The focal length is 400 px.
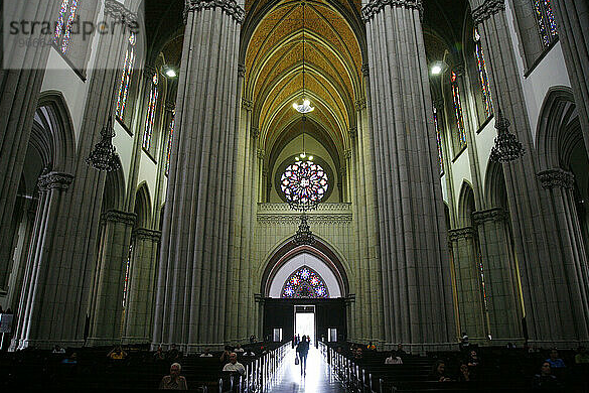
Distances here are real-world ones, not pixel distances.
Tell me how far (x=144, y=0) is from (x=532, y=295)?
63.9 ft

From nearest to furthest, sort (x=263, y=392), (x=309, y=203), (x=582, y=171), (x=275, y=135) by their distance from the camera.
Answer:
(x=263, y=392) < (x=582, y=171) < (x=309, y=203) < (x=275, y=135)

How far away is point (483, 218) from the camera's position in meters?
16.8

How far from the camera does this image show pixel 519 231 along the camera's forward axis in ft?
39.9

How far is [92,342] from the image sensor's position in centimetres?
1576

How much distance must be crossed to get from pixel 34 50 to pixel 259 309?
76.9ft

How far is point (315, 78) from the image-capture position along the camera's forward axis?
29.2m

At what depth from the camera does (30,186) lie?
62.4 ft

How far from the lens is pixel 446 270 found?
11.1 meters

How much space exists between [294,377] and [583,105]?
1157 cm

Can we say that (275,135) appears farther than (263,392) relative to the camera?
Yes

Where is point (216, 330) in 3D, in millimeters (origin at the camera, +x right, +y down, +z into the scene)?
(-2165, 3726, 11253)

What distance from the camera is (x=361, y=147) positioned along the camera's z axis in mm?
22760

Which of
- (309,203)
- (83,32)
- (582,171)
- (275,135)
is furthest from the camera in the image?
(275,135)

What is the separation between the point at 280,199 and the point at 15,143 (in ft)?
88.9

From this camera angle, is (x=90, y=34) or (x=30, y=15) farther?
(x=90, y=34)

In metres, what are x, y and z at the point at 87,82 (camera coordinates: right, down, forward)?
(-6.70, -3.70, 13.02)

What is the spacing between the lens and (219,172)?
12316 mm

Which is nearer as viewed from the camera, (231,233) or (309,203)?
(231,233)

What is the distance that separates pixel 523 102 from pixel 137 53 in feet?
53.2

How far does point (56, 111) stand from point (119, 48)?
3.46 meters

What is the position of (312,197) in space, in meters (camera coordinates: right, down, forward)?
(1.56, 0.04, 34.47)

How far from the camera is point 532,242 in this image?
11.7 m
